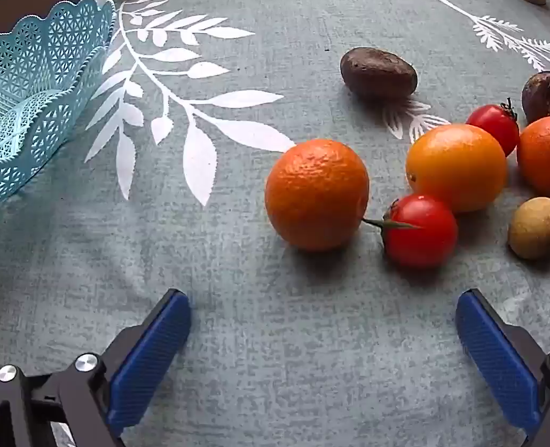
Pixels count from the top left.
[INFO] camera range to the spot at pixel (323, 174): 10.2cm
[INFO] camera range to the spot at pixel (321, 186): 10.1cm
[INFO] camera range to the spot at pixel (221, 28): 22.5cm
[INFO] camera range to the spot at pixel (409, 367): 9.5cm
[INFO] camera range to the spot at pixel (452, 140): 10.8cm
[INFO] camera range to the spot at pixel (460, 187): 10.8cm
